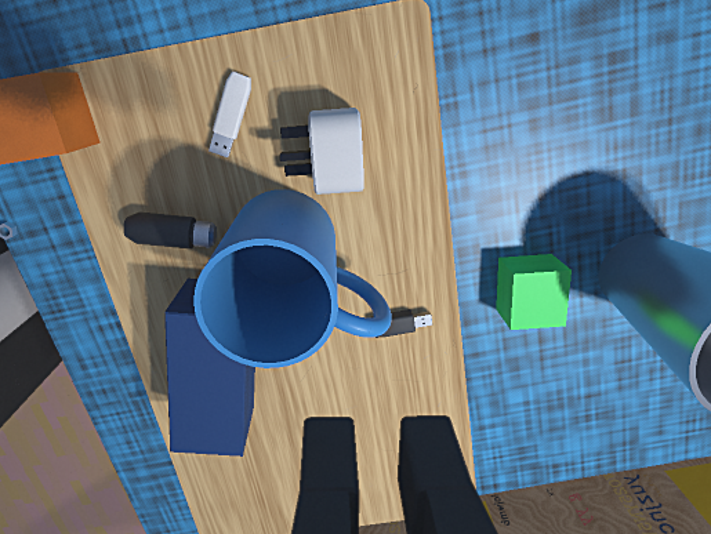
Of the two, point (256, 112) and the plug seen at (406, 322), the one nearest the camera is point (256, 112).
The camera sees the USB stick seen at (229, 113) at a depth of 27.7cm.
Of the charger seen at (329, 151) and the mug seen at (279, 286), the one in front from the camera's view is the charger.
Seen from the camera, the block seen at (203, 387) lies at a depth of 29.5cm.
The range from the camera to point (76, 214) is 30.3cm.
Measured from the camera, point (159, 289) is 32.4cm away.
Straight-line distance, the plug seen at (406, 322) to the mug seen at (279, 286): 8.8cm.
